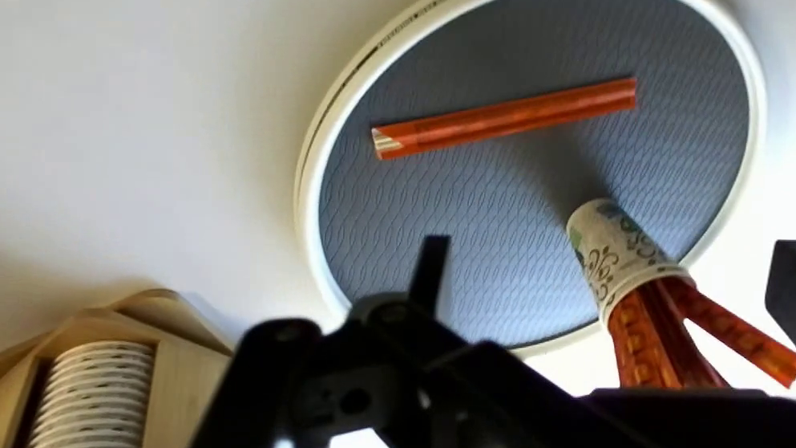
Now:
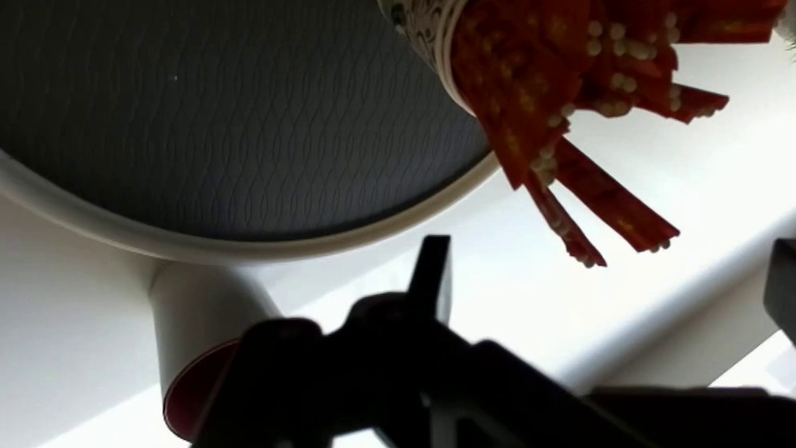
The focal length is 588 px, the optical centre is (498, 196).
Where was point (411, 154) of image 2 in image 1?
[568, 306]
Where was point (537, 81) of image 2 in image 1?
hidden
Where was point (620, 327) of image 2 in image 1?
hidden
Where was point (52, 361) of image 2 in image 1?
hidden
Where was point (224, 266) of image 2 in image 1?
hidden
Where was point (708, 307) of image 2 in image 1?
out of view
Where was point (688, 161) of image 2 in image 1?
hidden
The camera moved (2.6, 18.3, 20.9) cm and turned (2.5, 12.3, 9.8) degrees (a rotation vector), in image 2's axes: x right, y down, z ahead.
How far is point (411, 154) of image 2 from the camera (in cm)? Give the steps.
Same point in image 1: (568, 306)
Lens distortion: small
Without the rotation = (568, 306) rotated by (-2.5, -12.3, -9.8) degrees = (462, 329)
Shift in y = 329 - 154 = 175 px
Pixels from centre = 329 - 196 = 133 px
Depth = (focal length × move down - pixels from centre × move ahead) / shift = (588 × 18.3 - 133 × 20.9) / 175 = (10760.4 - 2779.7) / 175 = 7980.7 / 175 = 45.6 cm
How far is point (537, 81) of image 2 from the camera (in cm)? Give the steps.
Same point in image 1: hidden, so can't triangulate
Estimated depth ≈ 20.1 cm
